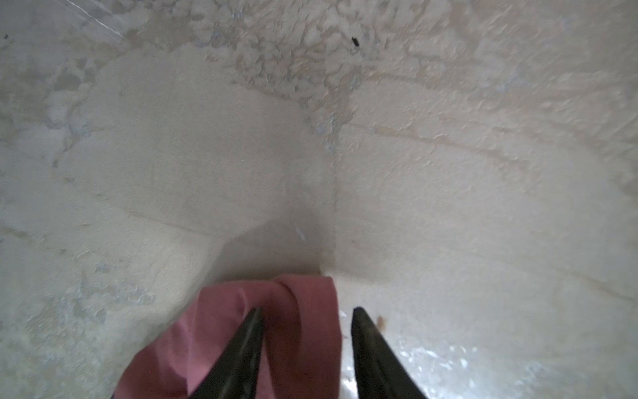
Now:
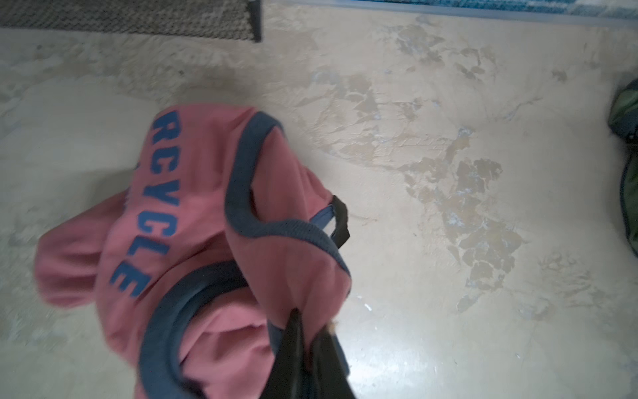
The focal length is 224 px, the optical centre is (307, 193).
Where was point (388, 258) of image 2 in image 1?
out of view
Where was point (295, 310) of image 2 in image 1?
on the gripper
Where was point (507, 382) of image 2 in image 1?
out of view
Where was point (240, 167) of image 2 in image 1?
moved
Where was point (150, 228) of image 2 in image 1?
out of view
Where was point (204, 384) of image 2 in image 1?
out of view
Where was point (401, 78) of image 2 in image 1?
out of view
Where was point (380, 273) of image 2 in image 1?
out of view
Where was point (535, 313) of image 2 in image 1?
out of view
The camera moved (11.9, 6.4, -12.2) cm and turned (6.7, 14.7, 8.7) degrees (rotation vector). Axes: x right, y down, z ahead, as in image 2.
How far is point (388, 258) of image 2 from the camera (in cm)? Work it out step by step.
Same point in image 1: out of view, so can't triangulate
Depth ~ 25.3 cm
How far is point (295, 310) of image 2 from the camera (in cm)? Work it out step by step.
Same point in image 1: it moves with the camera, so can't triangulate
Depth ~ 8.9 cm
